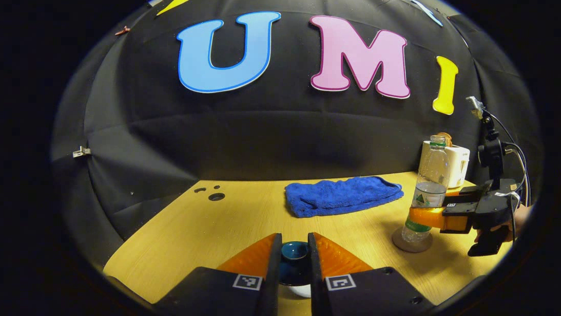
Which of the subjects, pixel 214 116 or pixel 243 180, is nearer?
pixel 214 116

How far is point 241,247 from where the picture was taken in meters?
0.26

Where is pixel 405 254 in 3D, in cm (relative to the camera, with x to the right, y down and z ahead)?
(21.4, 19.4, 17.0)

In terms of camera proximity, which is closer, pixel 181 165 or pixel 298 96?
pixel 298 96

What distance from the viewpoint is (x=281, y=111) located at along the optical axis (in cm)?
43.4

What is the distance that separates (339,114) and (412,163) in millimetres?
391

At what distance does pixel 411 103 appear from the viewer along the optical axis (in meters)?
0.37

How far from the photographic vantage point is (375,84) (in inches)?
14.61

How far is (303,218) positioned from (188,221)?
28.8cm

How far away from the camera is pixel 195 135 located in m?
0.47

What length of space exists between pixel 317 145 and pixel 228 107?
293 millimetres

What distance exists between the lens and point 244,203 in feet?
1.46

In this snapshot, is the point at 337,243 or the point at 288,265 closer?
the point at 288,265

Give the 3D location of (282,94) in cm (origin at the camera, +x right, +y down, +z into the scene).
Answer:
(0.2, -19.6, 41.1)

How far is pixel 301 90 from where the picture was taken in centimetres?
40.5

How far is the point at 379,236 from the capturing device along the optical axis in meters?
0.24

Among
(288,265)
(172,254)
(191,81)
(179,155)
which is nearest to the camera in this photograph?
(288,265)

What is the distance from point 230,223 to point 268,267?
29.8cm

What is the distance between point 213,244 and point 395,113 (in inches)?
24.76

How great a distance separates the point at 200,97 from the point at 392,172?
721 mm

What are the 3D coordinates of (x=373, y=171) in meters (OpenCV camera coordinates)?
(0.337, 0.055, 0.518)

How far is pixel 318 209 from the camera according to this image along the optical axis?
36.1cm

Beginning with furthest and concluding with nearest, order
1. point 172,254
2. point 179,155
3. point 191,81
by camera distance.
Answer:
point 179,155, point 191,81, point 172,254
